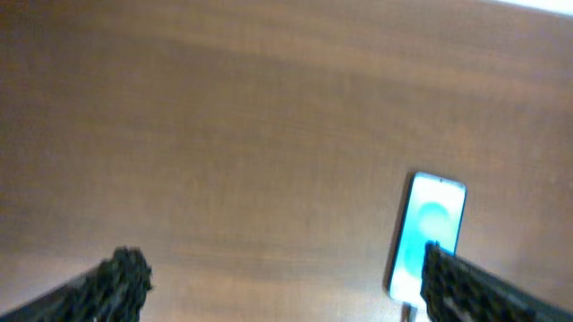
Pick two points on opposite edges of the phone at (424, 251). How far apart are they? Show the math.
Actual size ≈ 16.9 cm
Endpoints: (413, 306), (440, 177)
Apparent size = √((440 - 413)² + (306 - 177)²) = 132 px
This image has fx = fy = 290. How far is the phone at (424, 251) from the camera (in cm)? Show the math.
Depth = focal length × actual size / apparent size = 290 × 16.9 / 132 = 37.1 cm
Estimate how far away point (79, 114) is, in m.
0.341
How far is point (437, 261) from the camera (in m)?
0.090
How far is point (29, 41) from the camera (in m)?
0.342
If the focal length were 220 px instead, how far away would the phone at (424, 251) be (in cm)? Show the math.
Depth = focal length × actual size / apparent size = 220 × 16.9 / 132 = 28.2 cm
